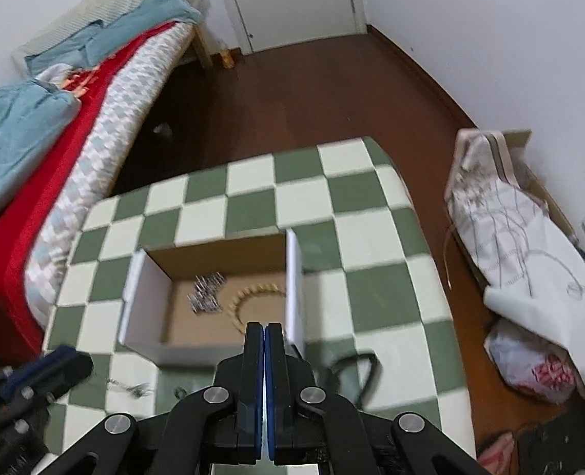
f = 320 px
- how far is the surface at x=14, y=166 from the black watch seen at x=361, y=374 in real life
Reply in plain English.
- Approximately 36.1 in.
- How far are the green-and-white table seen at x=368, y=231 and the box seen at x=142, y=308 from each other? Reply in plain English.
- My estimate is 11.4 in.
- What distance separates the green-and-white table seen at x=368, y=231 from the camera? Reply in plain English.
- Its depth is about 15.6 in.
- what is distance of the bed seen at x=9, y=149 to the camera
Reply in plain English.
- 23.7 in or so.
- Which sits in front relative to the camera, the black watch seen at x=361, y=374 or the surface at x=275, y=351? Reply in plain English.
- Looks like the surface at x=275, y=351.
